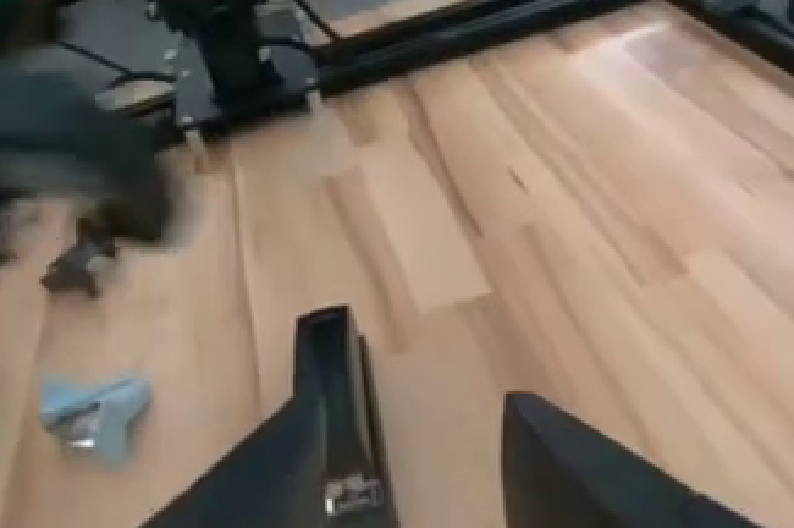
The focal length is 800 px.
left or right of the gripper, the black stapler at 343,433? Left.
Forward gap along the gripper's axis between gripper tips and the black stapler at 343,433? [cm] Approx. 18.4 cm.
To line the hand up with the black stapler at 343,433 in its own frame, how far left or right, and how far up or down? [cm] Left by 1.1 cm, down by 11.0 cm.
